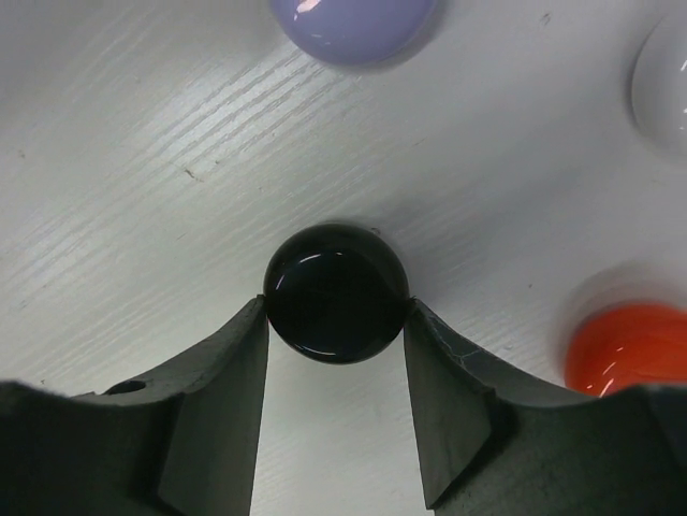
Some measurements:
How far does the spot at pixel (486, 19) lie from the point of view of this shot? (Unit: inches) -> 4.8 in, roughly.
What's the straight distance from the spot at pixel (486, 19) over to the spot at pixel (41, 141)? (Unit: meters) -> Estimated: 0.153 m.
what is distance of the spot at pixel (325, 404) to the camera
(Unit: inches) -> 6.7 in or so.
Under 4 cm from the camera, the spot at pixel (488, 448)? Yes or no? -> No.
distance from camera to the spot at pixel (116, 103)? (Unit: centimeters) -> The camera is 13.9 cm from the spot at pixel (116, 103).
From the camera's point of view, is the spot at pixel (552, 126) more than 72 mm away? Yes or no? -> Yes.
